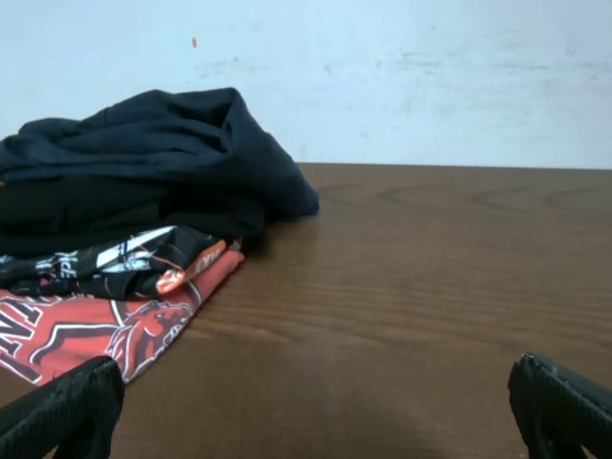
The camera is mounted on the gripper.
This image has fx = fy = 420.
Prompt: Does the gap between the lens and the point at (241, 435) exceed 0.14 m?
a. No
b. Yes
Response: b

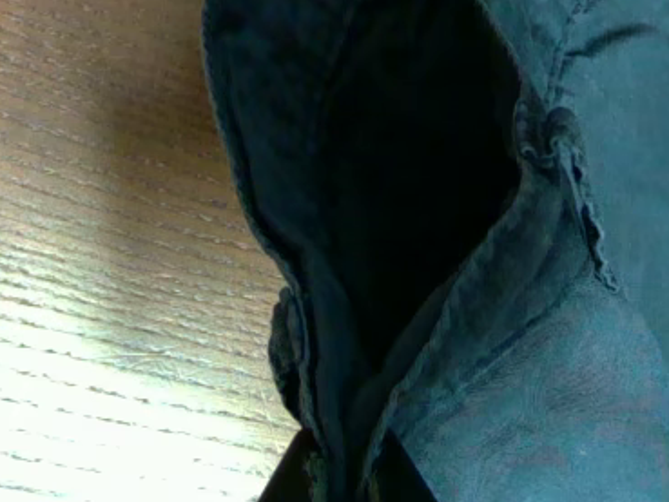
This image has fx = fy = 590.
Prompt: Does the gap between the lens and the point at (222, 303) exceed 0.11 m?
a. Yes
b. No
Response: a

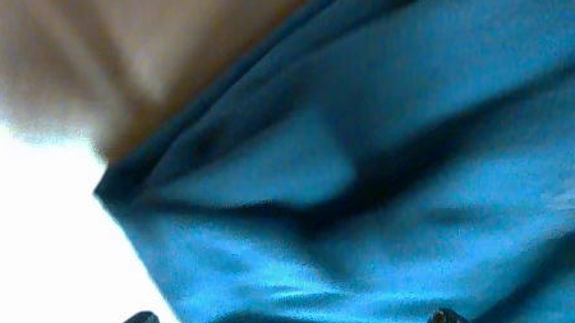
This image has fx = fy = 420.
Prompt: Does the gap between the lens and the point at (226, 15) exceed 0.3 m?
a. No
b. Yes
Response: a

